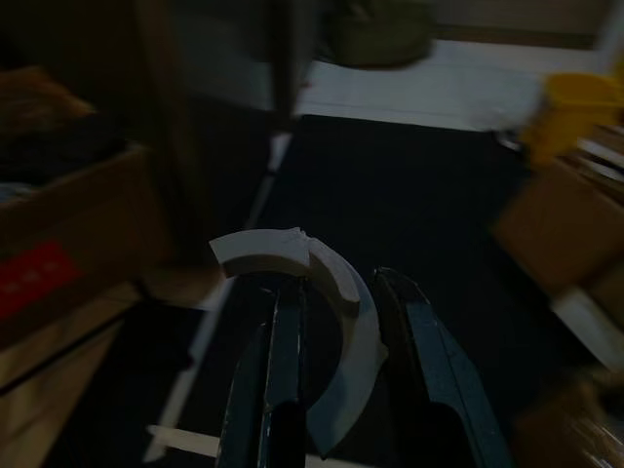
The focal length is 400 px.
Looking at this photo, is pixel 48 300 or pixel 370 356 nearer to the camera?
pixel 370 356

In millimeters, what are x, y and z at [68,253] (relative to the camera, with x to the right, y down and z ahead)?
(-281, 25, 461)

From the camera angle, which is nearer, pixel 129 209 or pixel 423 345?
pixel 423 345

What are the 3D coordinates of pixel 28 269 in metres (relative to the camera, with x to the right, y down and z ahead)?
(-0.310, 0.042, 0.436)

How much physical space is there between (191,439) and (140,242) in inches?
17.73

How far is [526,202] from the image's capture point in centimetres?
95.6

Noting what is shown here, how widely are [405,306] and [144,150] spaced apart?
1.488ft

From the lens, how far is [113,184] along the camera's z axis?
1.501 feet

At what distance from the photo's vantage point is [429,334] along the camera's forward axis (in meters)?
0.076

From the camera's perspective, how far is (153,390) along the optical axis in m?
0.829

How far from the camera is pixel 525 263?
948 mm

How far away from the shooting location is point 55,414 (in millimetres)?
807

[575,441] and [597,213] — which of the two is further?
[597,213]

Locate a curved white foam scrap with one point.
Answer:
[363,348]

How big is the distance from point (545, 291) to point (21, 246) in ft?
3.207

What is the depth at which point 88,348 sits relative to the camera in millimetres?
895

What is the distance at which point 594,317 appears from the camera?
82.1 cm

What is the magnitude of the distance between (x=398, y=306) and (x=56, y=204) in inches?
17.55
